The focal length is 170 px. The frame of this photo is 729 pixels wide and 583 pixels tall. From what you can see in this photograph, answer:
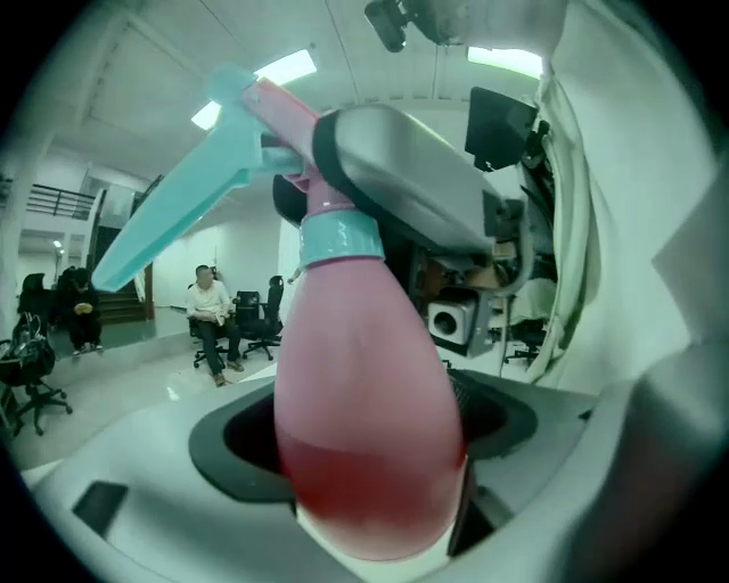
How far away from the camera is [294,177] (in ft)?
0.211

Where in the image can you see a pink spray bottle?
(366, 433)

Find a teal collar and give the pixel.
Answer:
(340, 236)

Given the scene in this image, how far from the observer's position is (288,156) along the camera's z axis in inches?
2.08

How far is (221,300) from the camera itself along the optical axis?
1753mm

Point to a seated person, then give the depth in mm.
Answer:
(209, 306), 1566 mm

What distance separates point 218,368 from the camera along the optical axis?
1275mm

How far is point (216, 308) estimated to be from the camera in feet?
5.297

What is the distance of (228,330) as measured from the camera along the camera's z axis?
166.1 centimetres

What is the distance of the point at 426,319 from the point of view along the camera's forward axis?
104mm
